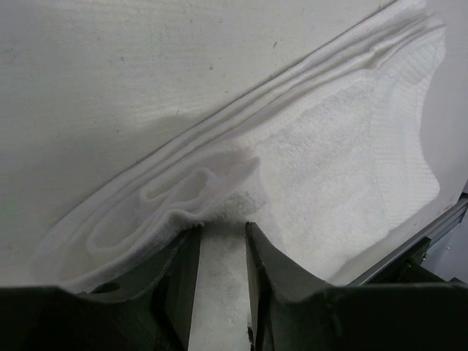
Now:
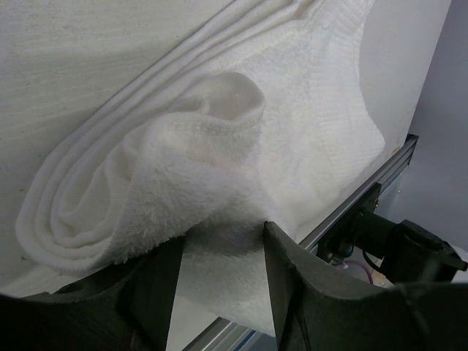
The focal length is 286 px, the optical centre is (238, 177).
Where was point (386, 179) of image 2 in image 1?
[436, 234]
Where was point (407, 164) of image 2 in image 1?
[459, 221]
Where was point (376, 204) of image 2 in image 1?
[424, 257]
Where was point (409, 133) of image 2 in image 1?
[463, 191]
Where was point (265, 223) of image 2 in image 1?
on the gripper
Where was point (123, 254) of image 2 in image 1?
on the gripper
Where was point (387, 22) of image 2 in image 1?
[451, 99]
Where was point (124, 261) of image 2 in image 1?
on the gripper
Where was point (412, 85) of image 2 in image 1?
out of view
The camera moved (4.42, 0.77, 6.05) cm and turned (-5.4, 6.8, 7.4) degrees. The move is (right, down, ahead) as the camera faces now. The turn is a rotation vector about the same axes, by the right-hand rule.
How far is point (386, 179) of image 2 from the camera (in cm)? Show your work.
In image 1: (436, 234)
Lens distortion: small
Corrected for the turn = (436, 234) rotated by (5.4, -6.8, -7.4) degrees = (391, 182)
Disparity in x = 391 - 386 = 5 px, too small to triangulate
Depth: about 56.5 cm
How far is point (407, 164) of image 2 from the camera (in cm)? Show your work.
In image 1: (459, 221)
Lens distortion: small
Corrected for the turn = (459, 221) rotated by (5.4, -6.8, -7.4) degrees = (410, 167)
Disparity in x = 410 - 407 = 3 px, too small to triangulate
Depth: about 65.6 cm
